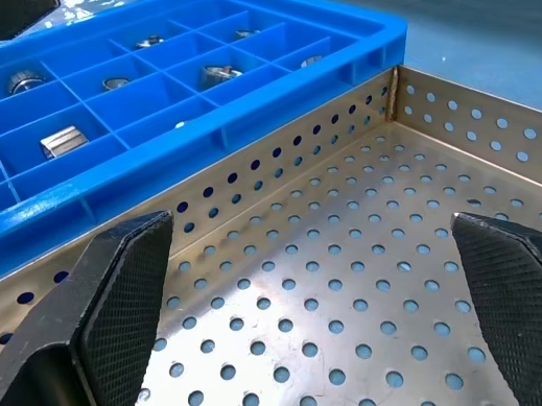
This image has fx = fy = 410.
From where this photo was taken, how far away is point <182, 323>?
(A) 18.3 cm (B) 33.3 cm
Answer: (A)
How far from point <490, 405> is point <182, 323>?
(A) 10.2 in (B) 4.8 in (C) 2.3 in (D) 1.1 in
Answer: (B)
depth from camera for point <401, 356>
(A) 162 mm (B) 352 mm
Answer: (A)
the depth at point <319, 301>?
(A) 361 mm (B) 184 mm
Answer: (B)
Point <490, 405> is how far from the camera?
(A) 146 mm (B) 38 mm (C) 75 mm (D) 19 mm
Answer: (A)
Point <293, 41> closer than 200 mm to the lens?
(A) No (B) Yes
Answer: (A)
